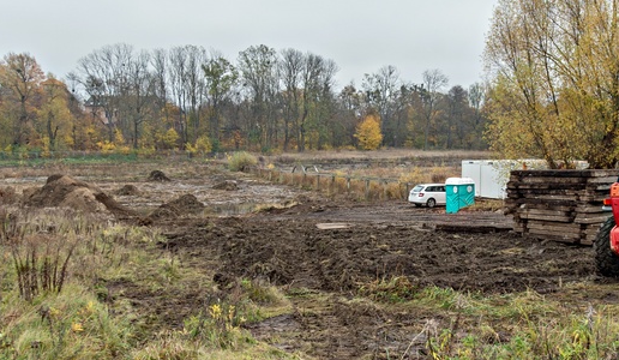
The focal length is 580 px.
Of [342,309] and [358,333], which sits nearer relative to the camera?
[358,333]

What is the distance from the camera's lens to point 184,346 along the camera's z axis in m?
5.68

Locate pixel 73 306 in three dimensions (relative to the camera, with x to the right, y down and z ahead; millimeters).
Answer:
(-2763, 1520, 7323)

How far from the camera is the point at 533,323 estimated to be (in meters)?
5.83

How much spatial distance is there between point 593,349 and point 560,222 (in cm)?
955

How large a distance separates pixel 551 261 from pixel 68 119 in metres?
77.7

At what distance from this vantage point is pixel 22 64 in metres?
81.2

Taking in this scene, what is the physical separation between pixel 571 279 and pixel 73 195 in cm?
2086

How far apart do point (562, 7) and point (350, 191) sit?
1565cm

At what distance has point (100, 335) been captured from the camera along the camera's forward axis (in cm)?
626

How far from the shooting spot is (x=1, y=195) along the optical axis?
1020 inches

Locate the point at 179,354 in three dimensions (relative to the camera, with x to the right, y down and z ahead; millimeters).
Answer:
(-1172, 1605, 5476)

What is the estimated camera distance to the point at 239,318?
24.2ft

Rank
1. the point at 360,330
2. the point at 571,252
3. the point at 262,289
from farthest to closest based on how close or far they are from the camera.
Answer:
the point at 571,252, the point at 262,289, the point at 360,330

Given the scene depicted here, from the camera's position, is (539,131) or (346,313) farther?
(539,131)

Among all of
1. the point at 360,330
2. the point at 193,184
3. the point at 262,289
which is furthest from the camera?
the point at 193,184

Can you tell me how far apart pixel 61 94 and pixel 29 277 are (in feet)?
269

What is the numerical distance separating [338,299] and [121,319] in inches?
118

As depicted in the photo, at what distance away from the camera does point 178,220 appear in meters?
22.7

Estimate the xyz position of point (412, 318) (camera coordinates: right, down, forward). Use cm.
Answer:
(129, 175, 718)

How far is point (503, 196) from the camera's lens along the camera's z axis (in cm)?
2740

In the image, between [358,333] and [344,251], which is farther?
[344,251]

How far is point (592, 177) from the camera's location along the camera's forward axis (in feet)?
41.2
